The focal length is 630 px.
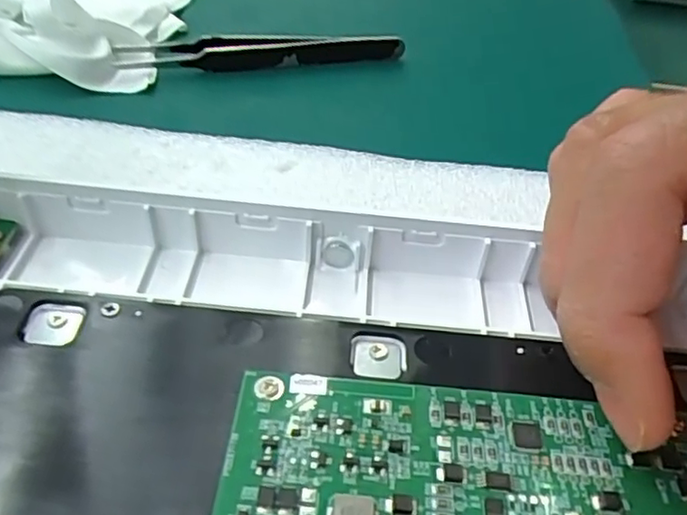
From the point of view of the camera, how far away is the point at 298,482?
0.11 metres

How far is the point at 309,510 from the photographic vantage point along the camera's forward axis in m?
0.10

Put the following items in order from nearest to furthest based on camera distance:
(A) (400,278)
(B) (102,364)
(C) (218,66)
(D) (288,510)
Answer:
1. (D) (288,510)
2. (B) (102,364)
3. (A) (400,278)
4. (C) (218,66)

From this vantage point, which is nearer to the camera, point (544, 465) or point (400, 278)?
point (544, 465)

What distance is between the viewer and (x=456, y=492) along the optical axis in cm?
10.8

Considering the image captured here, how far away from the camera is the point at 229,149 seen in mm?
198

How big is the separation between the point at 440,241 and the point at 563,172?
3.7 centimetres

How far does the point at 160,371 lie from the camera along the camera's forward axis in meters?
0.13

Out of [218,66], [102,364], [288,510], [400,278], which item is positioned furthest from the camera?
[218,66]

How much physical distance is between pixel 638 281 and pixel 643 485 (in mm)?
38

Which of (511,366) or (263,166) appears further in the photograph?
(263,166)

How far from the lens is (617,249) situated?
0.10 metres

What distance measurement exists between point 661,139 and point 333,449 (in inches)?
3.02

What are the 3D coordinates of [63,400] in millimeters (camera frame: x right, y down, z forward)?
(-54, 28, 122)

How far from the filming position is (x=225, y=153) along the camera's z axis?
19.7 centimetres

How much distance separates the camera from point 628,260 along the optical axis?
10.3 cm

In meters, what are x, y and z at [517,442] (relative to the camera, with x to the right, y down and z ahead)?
(0.032, 0.034, 0.116)

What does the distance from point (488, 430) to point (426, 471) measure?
0.01 m

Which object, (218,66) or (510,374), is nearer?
(510,374)

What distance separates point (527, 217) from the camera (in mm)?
185

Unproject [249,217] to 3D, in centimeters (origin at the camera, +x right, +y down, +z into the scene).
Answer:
(-2.3, -1.0, 15.2)

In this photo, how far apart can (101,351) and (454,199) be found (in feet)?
0.36

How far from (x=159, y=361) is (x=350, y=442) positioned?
4.4 centimetres
